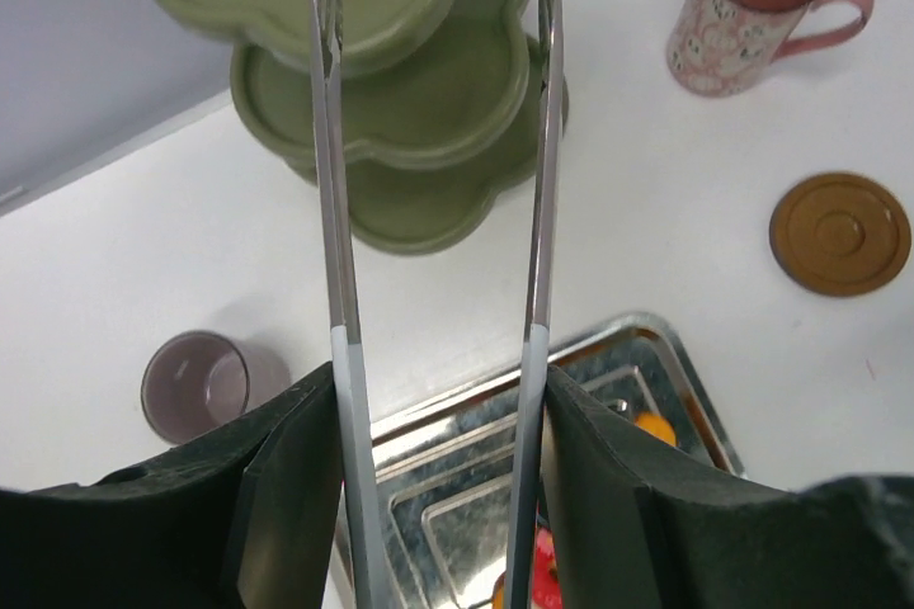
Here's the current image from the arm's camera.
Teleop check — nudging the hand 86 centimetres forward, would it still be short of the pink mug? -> No.
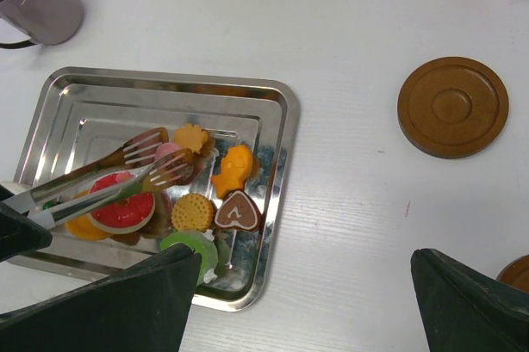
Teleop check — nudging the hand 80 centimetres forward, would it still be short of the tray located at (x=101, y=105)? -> No.
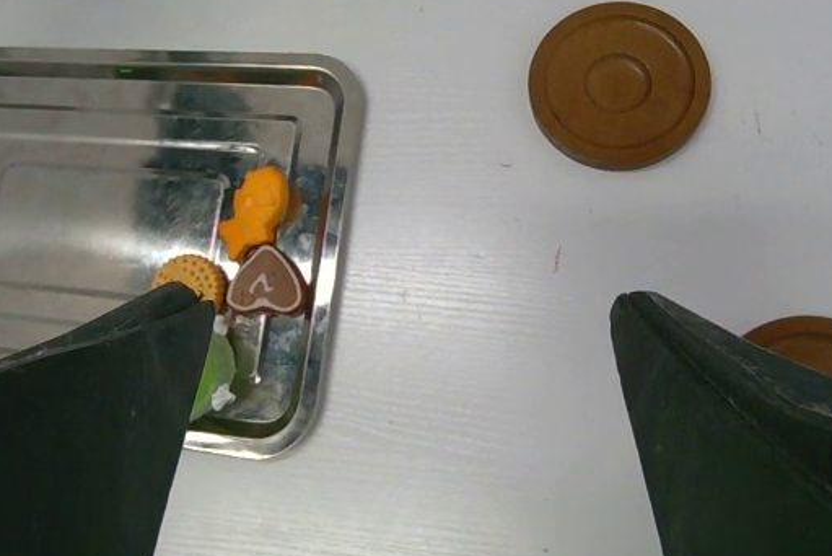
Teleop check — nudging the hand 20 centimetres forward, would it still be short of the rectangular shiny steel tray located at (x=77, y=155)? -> Yes.
